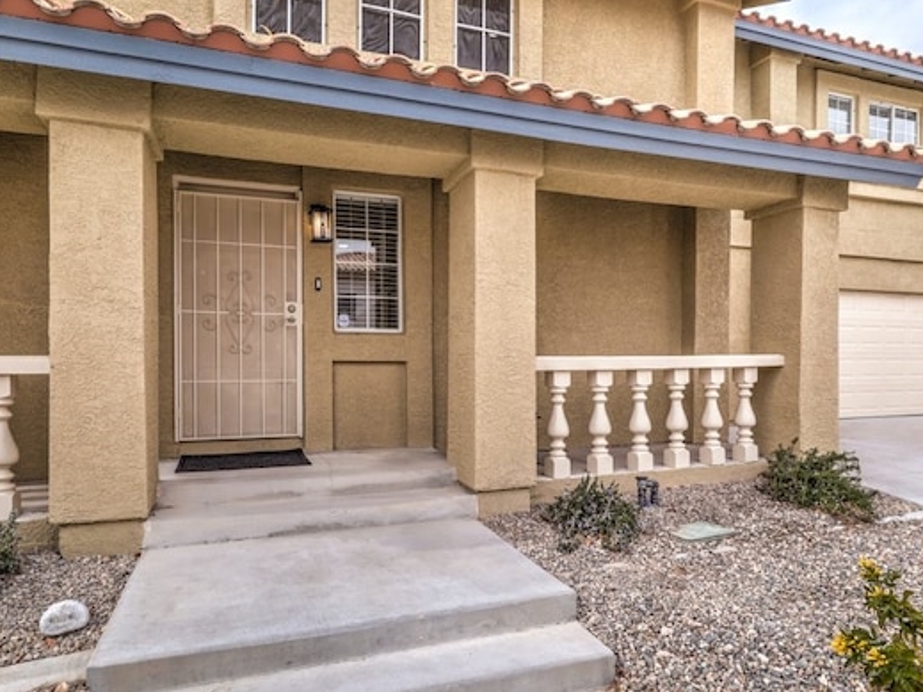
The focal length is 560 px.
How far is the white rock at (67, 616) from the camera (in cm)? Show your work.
Edge pixels: (38, 625), (89, 609)
Real size ≈ 28.4 cm
Size in pixels = sqrt((89 - 38)^2 + (625 - 609)^2) = 53 px
Distance = focal length * real size / size in pixels = 560 * 28.4 / 53 = 300.1 cm
